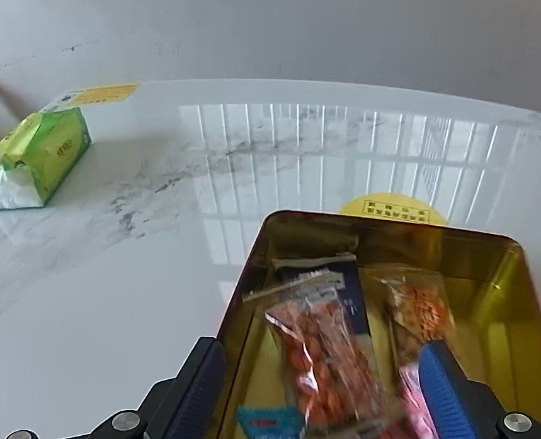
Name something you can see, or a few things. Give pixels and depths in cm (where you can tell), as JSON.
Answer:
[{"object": "yellow round sticker", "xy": [394, 211]}, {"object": "green tissue pack", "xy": [35, 161], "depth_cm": 36.1}, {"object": "gold tin box", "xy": [526, 321], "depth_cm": 19.0}]

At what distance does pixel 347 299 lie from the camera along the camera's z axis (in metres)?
0.236

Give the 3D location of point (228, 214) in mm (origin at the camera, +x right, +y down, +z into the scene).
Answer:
(-37, -4, 339)

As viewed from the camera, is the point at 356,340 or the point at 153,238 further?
the point at 153,238

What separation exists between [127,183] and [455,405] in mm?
380

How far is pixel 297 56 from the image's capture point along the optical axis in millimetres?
1063

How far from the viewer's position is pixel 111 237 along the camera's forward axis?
1.075ft

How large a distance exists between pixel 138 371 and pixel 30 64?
4.716ft

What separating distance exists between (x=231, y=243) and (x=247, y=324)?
9.8 centimetres

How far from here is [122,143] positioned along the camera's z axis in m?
0.460

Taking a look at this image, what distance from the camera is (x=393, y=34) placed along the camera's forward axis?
0.968m

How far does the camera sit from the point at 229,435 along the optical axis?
18.6cm

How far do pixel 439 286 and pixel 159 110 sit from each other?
44.3cm

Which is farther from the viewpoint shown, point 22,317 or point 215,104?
point 215,104

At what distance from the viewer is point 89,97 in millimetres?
611

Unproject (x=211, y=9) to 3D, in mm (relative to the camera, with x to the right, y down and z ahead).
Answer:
(-188, -613, 1005)

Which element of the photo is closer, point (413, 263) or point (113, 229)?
point (413, 263)

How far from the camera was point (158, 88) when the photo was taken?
1.944 feet
